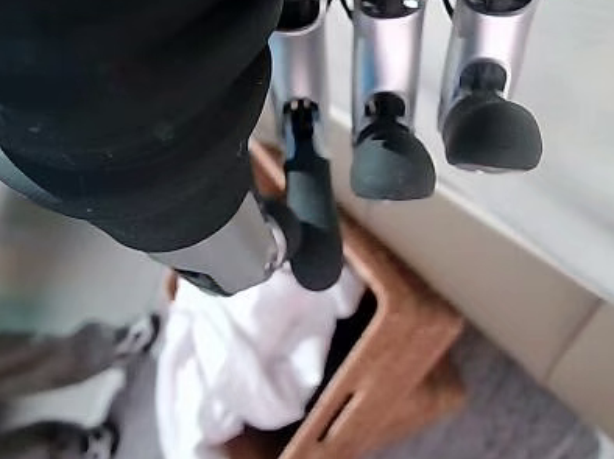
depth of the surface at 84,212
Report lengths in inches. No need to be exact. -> 3 inches
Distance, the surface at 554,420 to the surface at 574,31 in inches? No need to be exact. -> 19 inches
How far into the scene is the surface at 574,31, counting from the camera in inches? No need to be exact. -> 7 inches
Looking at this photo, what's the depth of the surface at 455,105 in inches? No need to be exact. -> 5 inches
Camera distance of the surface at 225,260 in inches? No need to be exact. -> 5 inches
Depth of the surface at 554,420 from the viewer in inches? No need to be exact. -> 21 inches
